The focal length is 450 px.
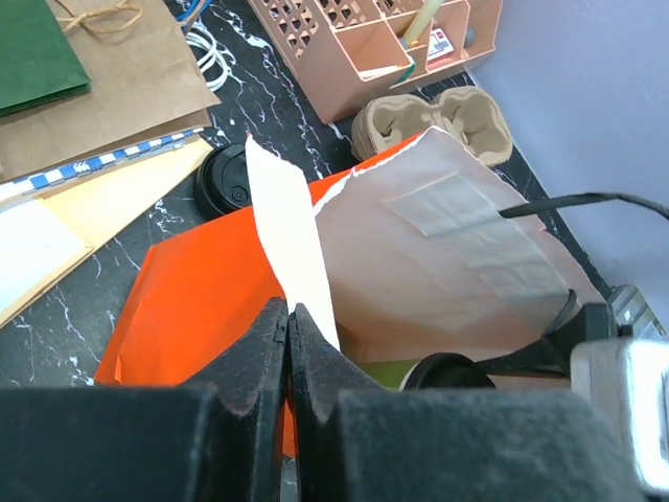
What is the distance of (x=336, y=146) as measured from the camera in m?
0.550

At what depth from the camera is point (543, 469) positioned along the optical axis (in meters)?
0.031

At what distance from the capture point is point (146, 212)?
0.415 meters

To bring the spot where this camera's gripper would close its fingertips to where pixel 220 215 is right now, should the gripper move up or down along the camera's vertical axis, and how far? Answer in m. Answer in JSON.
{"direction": "up", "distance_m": 0.052}

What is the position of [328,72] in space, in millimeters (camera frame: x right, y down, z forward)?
(-7, -199, 506)

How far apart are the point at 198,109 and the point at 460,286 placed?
0.280m

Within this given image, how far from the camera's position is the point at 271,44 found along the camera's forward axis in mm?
548

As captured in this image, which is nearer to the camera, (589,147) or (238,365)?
(238,365)

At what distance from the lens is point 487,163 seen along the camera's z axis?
1.838 feet

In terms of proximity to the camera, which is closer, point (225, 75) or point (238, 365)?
point (238, 365)

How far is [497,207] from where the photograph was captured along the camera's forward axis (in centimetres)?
24.4

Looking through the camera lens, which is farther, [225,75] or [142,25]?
[225,75]

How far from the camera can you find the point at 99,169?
1.261 ft

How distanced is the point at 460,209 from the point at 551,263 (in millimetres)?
62

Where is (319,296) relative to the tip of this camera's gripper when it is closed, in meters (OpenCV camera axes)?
(0.011, -0.004, 0.006)

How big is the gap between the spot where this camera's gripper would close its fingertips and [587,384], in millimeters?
97

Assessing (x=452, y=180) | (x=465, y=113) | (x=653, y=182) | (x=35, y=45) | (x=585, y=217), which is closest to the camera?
(x=452, y=180)

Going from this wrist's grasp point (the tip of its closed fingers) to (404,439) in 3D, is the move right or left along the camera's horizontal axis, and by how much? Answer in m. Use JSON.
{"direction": "right", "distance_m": 0.021}

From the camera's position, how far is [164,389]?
3.3 cm

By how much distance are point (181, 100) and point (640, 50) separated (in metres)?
0.571

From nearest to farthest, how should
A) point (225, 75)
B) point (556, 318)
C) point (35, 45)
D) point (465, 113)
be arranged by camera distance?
point (556, 318)
point (35, 45)
point (225, 75)
point (465, 113)

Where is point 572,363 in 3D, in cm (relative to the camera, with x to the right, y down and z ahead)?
(7.8, 3.7, 15.5)

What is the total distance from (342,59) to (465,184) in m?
0.306

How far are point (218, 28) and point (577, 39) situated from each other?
1.574ft

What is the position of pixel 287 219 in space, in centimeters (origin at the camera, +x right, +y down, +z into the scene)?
(-1.7, -1.1, 16.2)

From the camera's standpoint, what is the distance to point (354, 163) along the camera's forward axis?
556mm

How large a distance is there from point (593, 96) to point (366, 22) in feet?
1.188
